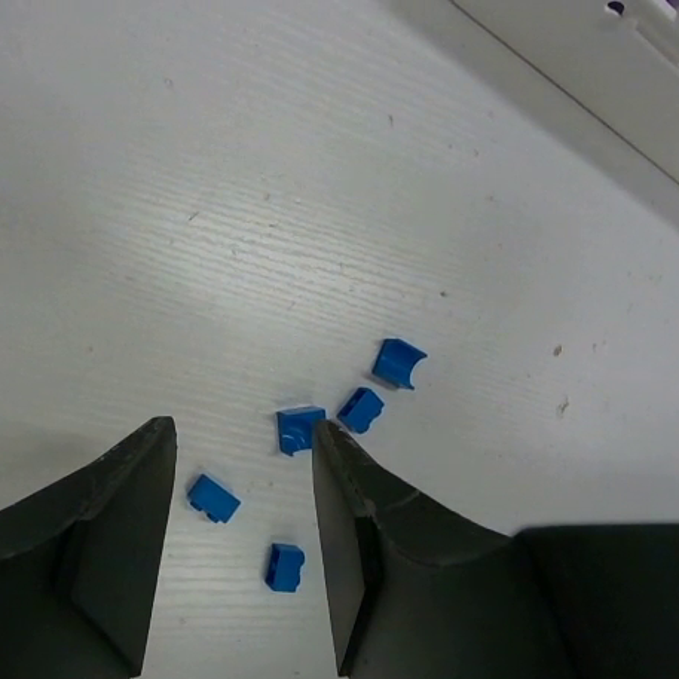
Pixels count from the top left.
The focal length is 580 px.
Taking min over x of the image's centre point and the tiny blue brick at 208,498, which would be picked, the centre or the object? the object
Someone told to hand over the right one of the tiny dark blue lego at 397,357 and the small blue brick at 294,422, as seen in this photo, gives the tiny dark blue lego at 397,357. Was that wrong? no
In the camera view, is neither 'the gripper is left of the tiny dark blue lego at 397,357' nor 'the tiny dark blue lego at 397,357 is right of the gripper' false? yes
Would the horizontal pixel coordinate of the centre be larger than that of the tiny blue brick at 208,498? yes
